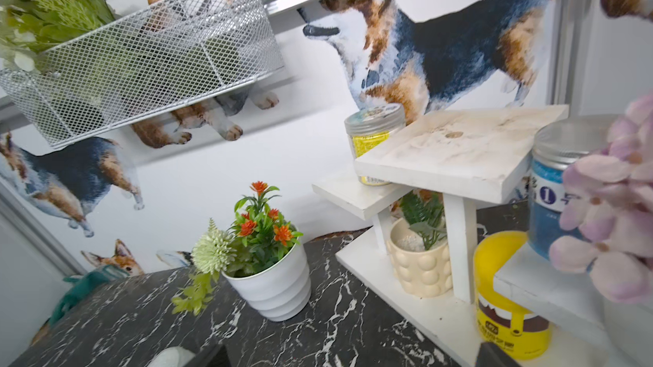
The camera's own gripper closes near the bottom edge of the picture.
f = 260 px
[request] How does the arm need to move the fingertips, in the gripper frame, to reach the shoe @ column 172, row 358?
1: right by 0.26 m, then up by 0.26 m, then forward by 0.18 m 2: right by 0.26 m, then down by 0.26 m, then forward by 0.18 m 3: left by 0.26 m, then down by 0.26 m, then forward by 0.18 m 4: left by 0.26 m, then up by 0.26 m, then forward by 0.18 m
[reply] 3
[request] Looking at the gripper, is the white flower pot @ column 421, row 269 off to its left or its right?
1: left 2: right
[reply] 2
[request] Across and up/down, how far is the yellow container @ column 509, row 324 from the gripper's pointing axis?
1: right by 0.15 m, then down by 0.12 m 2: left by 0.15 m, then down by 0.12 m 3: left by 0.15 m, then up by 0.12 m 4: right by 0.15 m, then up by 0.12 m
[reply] 1
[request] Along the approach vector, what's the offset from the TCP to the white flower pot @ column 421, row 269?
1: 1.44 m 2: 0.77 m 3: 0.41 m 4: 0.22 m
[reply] 4
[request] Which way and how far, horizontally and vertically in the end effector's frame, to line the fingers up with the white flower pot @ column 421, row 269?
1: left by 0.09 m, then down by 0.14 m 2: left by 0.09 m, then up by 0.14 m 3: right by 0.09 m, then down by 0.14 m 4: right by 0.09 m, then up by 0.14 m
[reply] 3
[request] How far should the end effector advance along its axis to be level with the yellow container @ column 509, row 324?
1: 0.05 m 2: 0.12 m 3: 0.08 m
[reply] 2
